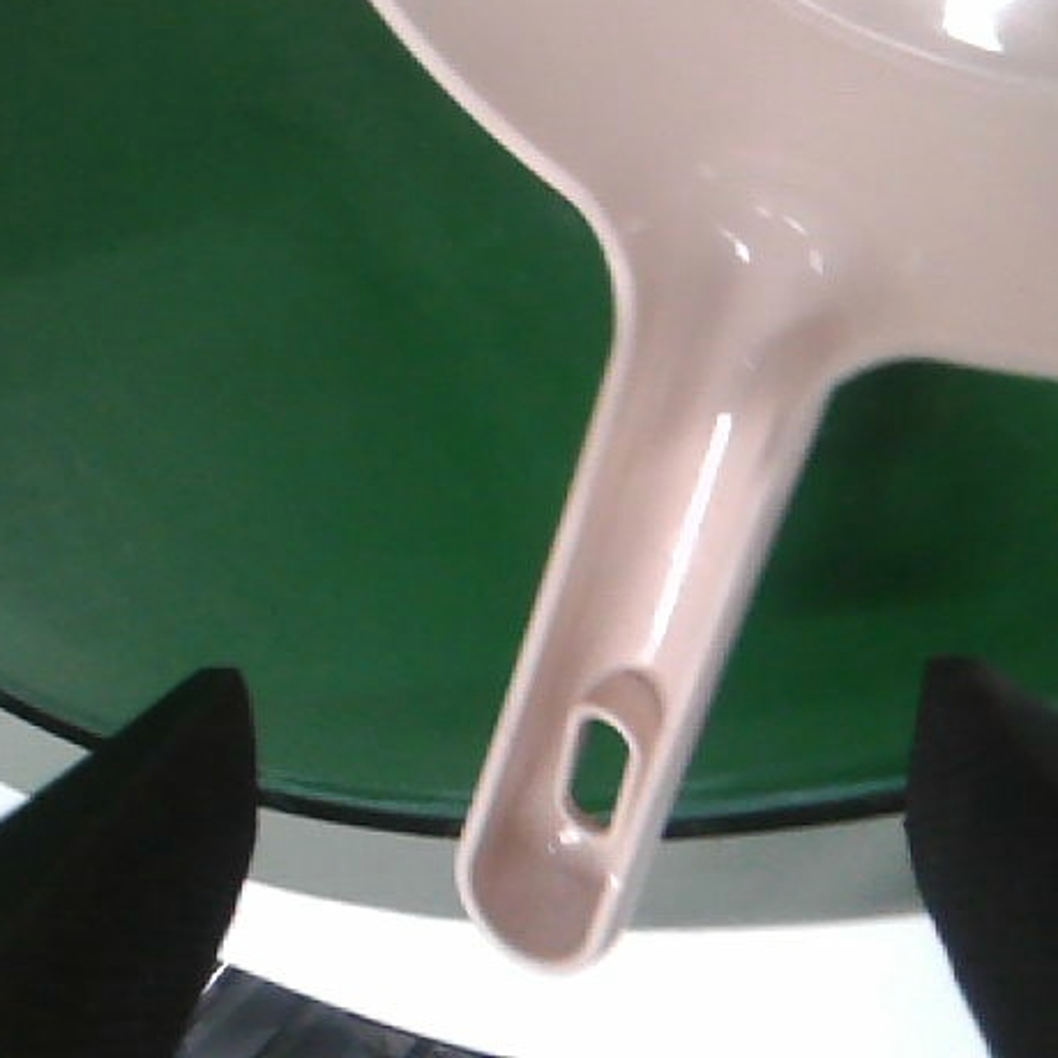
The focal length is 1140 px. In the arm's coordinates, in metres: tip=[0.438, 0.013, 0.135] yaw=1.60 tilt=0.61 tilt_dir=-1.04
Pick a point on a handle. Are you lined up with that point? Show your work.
Handle: at (655, 575)
Where the gripper would land, going straight down: (757, 509)
Error right in the image: about -0.012 m
Error up in the image: about -0.016 m
Image right, in the arm's axes = (cos(yaw), sin(yaw)) = (cos(1.60), sin(1.60)) = (-0.029, 1.000)
Image up, in the arm's axes = (-sin(yaw), cos(yaw)) = (-1.000, -0.029)
Move = error right * image right + error up * image up = -0.012 * (-0.029, 1.000) + (-0.016) * (-1.000, -0.029) = (0.016, -0.012) m
Target = tip + move = (0.438, 0.013) + (0.016, -0.012) = (0.454, 0.001) m
Distance to move = sqrt(0.016^2 + (-0.012)^2) = 0.02000 m
Lined up (within 0.02 m)? 0.02000 >= 0.02, so no
